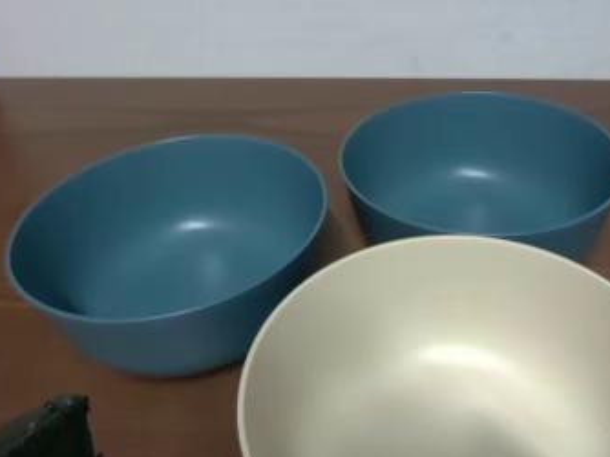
Operator: How far are the gripper fingertips from the blue bowl seen at [159, 249]?
Robot: approximately 12.9 inches
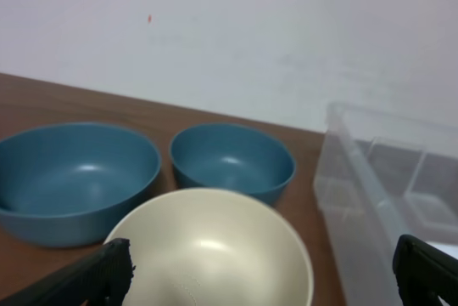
Operator: How far are the gripper fingertips from the blue bowl seen at [71, 172]?
Robot: approximately 13.9 inches
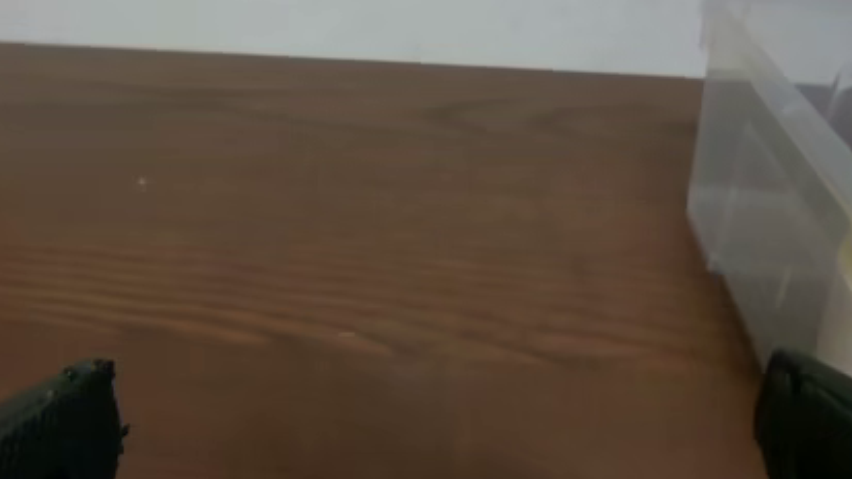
Operator: How far are the gripper fingertips from the container seen at [826, 60]?
Robot: approximately 14.9 inches
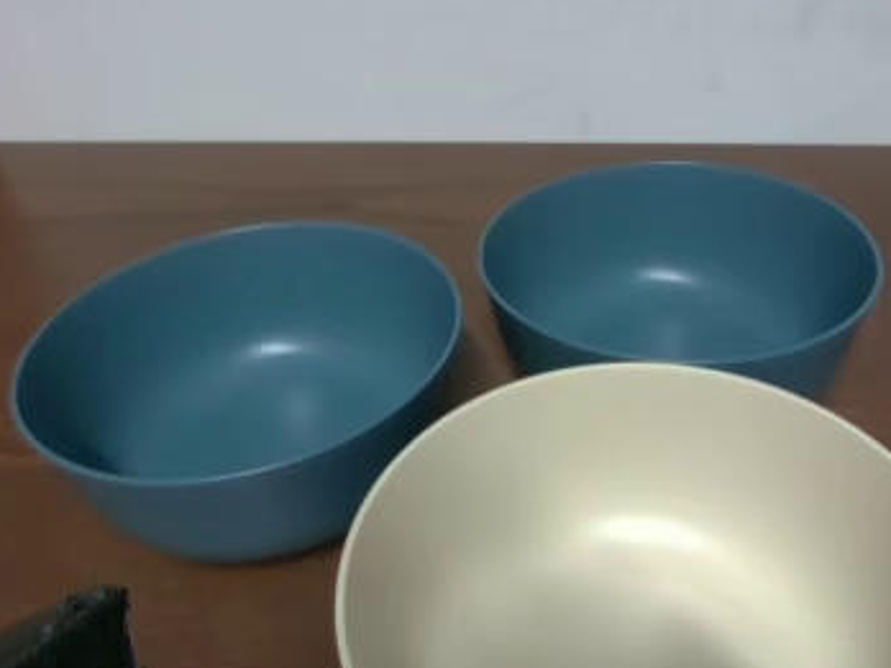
Operator: How far are the gripper fingertips from the blue bowl seen at [226, 382]?
Robot: approximately 12.9 inches
